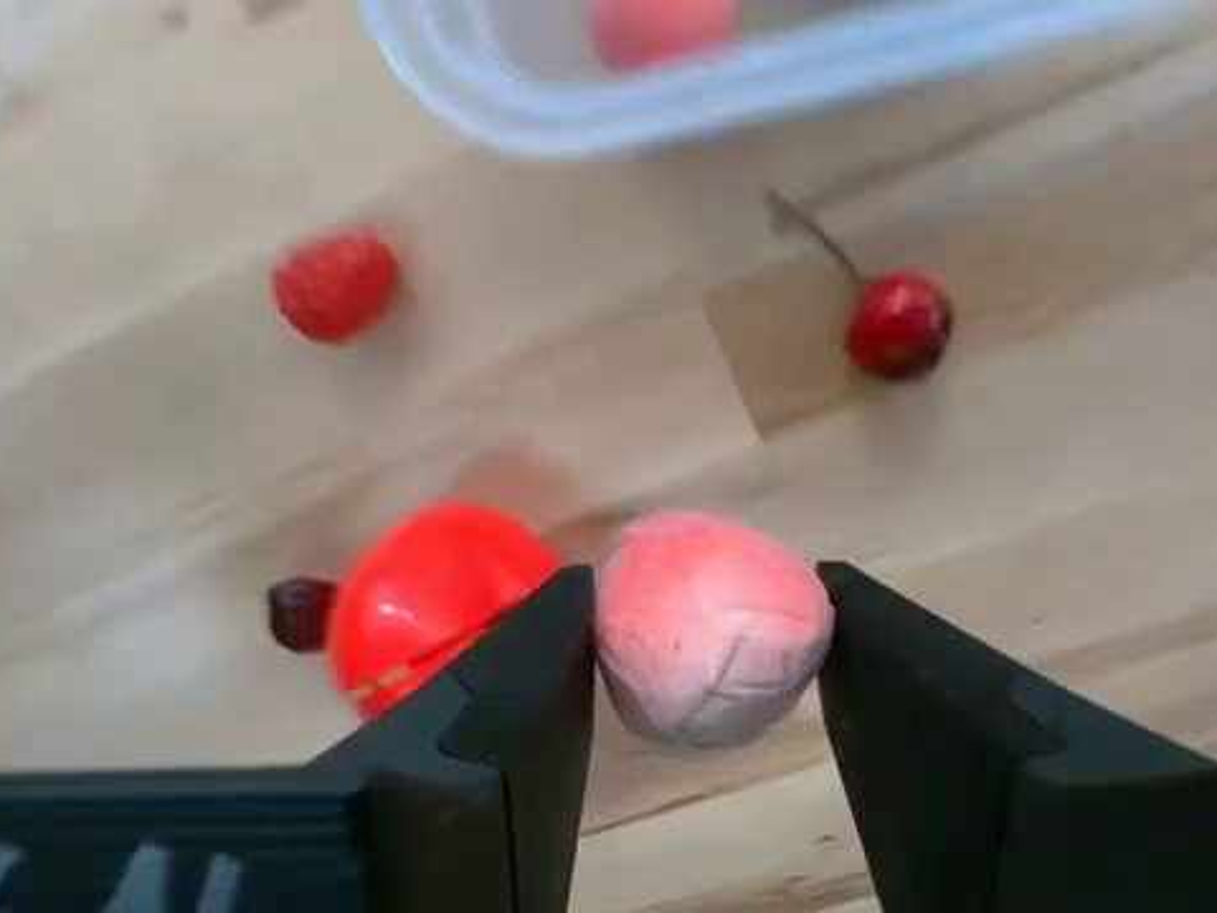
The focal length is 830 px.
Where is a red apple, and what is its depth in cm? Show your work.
Position in the image: (427, 602)
Edge pixels: (331, 669), (511, 517)
Size in pixels = sqrt((511 - 331)^2 + (669 - 517)^2) = 236 px
Actual size ≈ 4.9 cm
Distance from the camera = focal length * actual size / size in pixels = 830 * 4.9 / 236 = 17.2 cm
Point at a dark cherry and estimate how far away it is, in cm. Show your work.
Position in the image: (300, 612)
Edge pixels: (288, 648), (305, 576)
Size in pixels = sqrt((305 - 288)^2 + (648 - 576)^2) = 74 px
Actual size ≈ 1.9 cm
Distance from the camera = focal length * actual size / size in pixels = 830 * 1.9 / 74 = 21.3 cm
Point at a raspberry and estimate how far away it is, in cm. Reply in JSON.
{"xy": [338, 282], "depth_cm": 18.1}
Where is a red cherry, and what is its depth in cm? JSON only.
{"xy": [901, 323], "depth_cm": 16.9}
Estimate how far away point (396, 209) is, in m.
0.193
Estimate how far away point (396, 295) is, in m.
0.198
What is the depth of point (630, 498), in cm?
20.5
